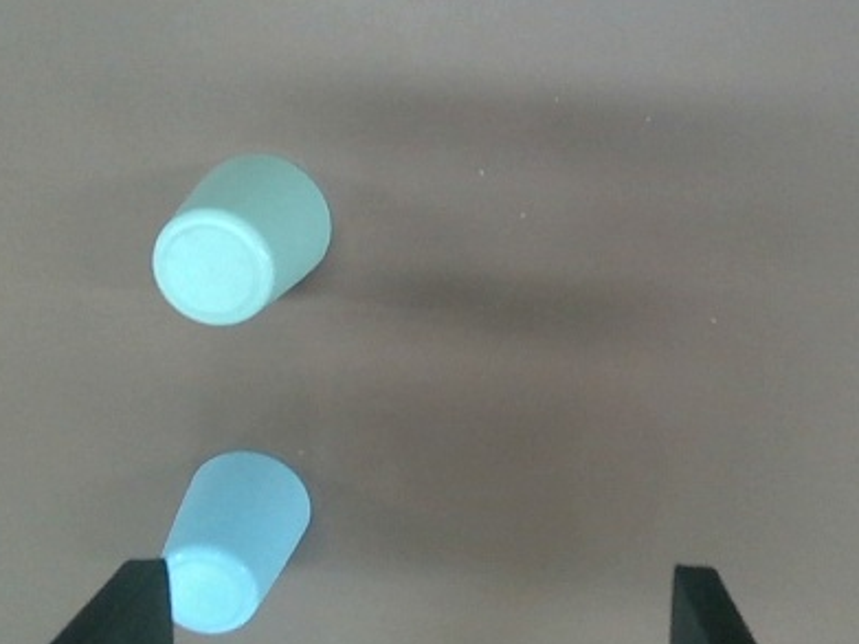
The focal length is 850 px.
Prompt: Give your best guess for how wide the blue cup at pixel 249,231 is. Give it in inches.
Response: 2.6

